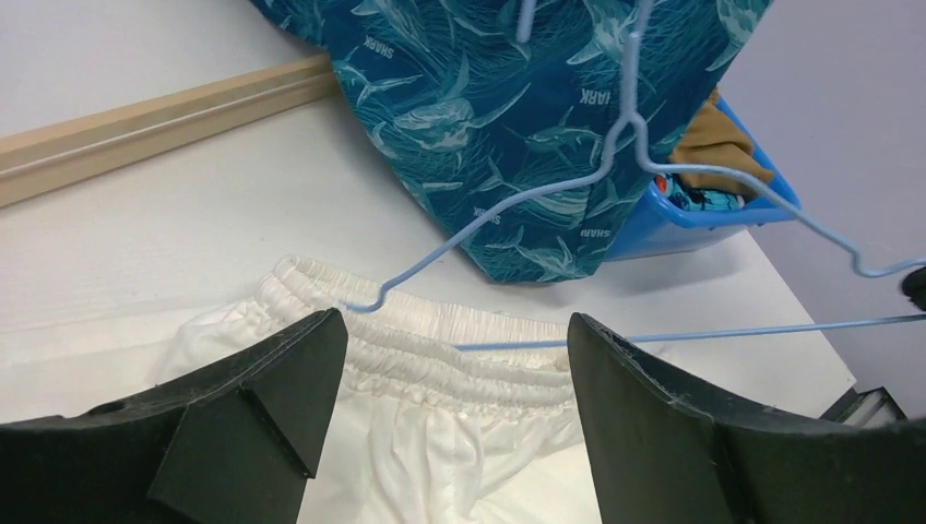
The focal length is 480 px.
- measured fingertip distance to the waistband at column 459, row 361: 17.4 cm
